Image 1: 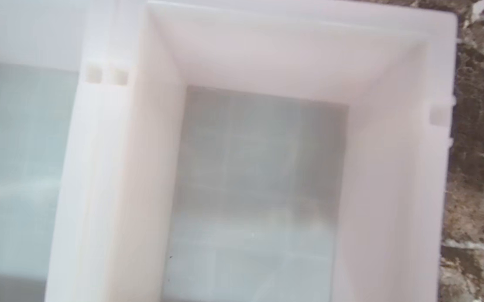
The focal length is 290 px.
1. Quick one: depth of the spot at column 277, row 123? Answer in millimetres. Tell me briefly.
Somewhere near 179 millimeters.
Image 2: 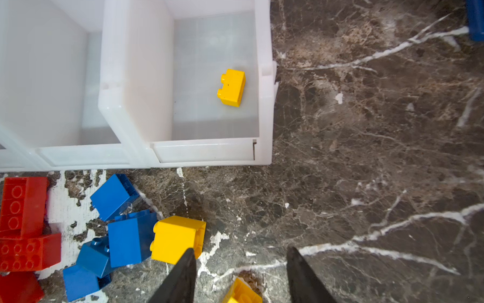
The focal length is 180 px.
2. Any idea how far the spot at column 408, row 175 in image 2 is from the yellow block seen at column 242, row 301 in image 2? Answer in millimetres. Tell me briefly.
Somewhere around 191 millimeters.
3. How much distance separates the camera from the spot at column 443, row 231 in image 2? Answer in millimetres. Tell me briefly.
The camera is 169 millimeters from the spot at column 443, row 231 in image 2.
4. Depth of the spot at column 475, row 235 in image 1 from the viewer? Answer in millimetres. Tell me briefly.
The camera is 173 millimeters from the spot at column 475, row 235 in image 1.
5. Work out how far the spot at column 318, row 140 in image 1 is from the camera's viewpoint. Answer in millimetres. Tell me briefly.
Approximately 178 millimeters.
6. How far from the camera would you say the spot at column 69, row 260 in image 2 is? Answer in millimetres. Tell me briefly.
The spot at column 69, row 260 in image 2 sits about 210 millimeters away.
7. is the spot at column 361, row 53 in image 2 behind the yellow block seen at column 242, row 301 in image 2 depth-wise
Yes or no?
Yes
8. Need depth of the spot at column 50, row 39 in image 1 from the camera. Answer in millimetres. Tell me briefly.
148 millimeters.
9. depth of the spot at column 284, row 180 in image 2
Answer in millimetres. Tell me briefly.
The spot at column 284, row 180 in image 2 sits about 191 millimeters away.
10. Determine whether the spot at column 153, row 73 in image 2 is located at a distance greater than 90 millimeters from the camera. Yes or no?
Yes
